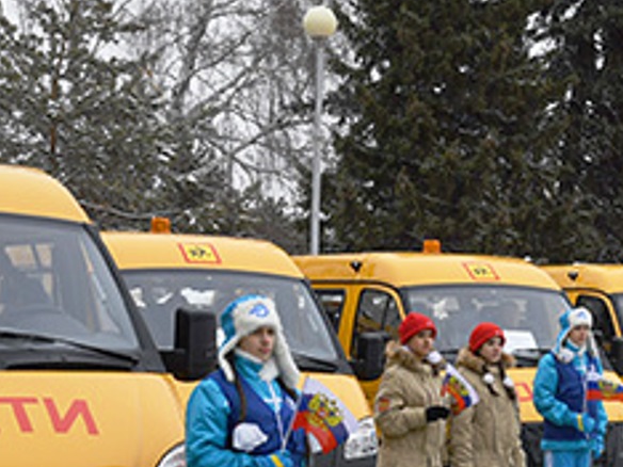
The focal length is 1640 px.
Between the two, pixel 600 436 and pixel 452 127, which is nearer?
pixel 600 436

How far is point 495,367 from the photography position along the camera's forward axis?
32.6ft

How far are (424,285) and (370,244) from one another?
16970 millimetres

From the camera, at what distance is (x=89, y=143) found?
24.2 metres

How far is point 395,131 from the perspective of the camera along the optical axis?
30.2m

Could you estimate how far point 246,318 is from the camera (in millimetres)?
6392

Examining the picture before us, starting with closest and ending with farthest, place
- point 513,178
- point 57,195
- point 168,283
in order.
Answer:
point 57,195, point 168,283, point 513,178

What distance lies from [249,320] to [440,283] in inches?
268

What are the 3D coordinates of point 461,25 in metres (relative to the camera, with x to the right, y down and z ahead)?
(2.76, -3.82, 30.38)

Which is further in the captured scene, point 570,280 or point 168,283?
point 570,280

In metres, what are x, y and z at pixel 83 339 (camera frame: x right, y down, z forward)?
(-0.96, 0.45, 7.04)

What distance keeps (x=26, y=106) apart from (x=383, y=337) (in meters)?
13.7

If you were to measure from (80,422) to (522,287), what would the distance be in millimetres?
7631

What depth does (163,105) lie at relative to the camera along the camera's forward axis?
25.7m

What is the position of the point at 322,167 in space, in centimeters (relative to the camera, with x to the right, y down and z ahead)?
(23, -129, 3267)

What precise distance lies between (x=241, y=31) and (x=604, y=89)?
724 cm

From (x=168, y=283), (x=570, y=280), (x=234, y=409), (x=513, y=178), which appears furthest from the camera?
(x=513, y=178)

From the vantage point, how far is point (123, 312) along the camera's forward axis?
7331 mm

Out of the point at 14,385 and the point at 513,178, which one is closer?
the point at 14,385

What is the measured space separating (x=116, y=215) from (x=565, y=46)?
12119mm

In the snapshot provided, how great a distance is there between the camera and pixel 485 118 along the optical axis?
3065 cm

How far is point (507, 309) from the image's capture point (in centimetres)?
1331

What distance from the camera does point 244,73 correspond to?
31.1 meters
